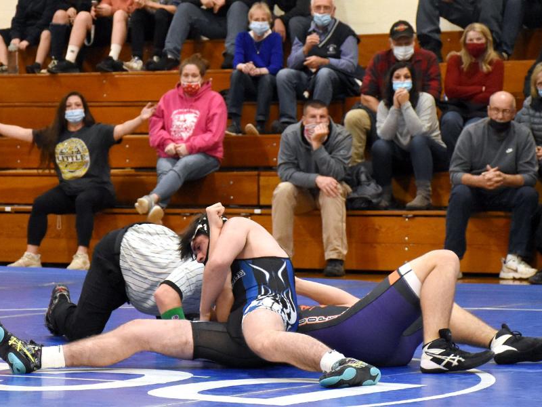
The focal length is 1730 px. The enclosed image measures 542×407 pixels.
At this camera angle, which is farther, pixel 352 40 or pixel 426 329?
pixel 352 40

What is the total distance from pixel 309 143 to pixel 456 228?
1748mm

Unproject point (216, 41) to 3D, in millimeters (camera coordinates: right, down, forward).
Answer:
(-616, -1825, 19562)

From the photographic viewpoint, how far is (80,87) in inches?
758

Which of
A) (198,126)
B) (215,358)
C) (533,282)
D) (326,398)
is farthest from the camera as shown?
(198,126)

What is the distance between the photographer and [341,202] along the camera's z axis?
48.3ft

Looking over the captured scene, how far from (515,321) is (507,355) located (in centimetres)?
247

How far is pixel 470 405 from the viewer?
5707mm

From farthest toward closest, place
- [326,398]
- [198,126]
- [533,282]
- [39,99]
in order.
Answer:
[39,99]
[198,126]
[533,282]
[326,398]

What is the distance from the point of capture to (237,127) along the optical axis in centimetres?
1725

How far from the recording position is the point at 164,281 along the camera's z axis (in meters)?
8.01

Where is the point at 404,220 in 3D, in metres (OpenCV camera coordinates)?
(1.16, 0.15, 14.98)

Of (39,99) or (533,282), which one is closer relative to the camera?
(533,282)

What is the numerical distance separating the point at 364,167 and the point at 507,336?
804 centimetres

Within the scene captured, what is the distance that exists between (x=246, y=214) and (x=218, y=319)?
8.41 metres

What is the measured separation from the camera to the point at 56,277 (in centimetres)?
1444

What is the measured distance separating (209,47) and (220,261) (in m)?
12.7

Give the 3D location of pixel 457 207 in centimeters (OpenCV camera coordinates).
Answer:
(150, 4, 1394)

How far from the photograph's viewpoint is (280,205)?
48.6ft

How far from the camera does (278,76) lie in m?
16.9

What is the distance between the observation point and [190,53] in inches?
775

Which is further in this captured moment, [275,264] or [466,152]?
[466,152]

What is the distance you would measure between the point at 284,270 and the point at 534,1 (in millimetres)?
10400
